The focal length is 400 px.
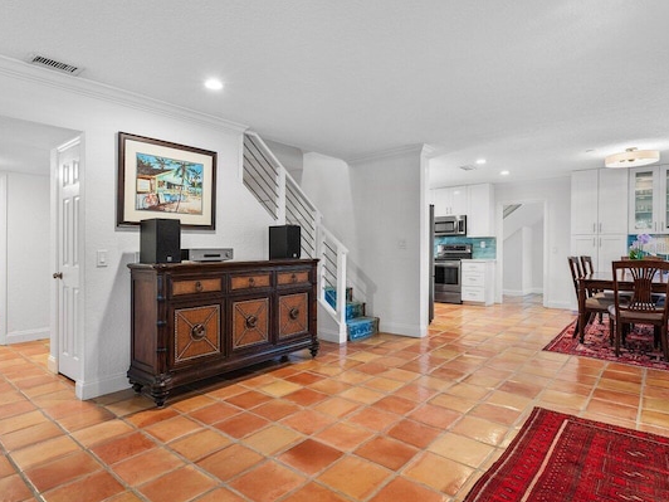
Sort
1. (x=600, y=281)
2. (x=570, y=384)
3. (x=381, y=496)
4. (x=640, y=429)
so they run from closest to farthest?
(x=381, y=496) < (x=640, y=429) < (x=570, y=384) < (x=600, y=281)

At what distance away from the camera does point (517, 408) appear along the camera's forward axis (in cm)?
285

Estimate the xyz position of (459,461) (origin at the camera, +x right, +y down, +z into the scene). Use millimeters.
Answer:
(676, 1138, 2148)

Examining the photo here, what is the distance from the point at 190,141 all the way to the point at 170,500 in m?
2.96

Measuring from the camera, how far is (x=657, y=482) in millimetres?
1927

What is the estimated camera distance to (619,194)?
21.5ft

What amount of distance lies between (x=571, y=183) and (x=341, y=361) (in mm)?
5750

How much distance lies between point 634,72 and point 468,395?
8.90 feet

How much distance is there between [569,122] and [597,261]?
3.54m

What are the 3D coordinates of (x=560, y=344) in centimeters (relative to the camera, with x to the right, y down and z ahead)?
(265, 110, 469)

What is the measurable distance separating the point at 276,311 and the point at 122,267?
1.37m

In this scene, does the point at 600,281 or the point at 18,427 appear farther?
the point at 600,281

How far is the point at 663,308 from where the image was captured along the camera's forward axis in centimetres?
406

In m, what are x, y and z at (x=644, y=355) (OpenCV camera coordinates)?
(3.24, 1.09, 4.17)

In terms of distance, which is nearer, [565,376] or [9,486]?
[9,486]

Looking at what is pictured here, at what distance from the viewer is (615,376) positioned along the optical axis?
11.6 ft

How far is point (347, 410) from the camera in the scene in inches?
111

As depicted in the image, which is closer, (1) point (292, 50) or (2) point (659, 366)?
(1) point (292, 50)

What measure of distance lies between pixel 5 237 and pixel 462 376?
18.1 ft

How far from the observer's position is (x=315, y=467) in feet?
6.87

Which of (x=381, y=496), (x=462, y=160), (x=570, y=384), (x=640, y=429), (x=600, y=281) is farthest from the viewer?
(x=462, y=160)

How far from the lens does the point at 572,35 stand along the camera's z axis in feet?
7.98

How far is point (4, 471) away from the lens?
2063 millimetres
